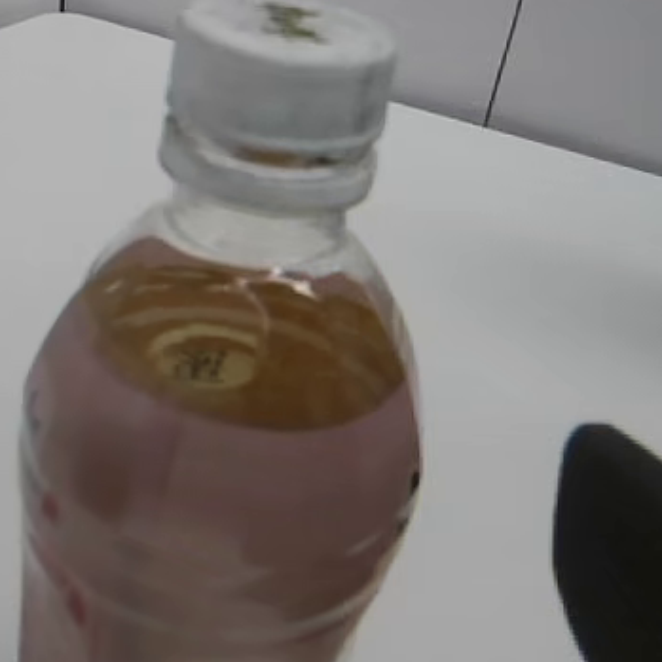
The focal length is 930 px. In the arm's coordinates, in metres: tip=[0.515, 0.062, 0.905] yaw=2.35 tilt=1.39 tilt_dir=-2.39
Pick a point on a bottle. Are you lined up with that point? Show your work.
Bottle: pixel (220, 501)
Going straight down, the gripper lands at: (250, 496)
Error right in the picture ≈ -0.005 m
Error up in the picture ≈ -0.008 m
Picture right, in the arm's axes = (cos(yaw), sin(yaw)) = (cos(2.35), sin(2.35)) = (-0.703, 0.711)
Picture up, in the arm's axes = (-sin(yaw), cos(yaw)) = (-0.711, -0.703)
Move = error right × picture right + error up × picture up = -0.005 × (-0.703, 0.711) + (-0.008) × (-0.711, -0.703) = (0.009, 0.002) m
New position = tip + move = (0.515, 0.062) + (0.009, 0.002) = (0.524, 0.064) m
Length of the move = √(0.009² + 0.002²) = 0.009 m
Lined up (within 0.02 m)? 0.009 < 0.02, so yes
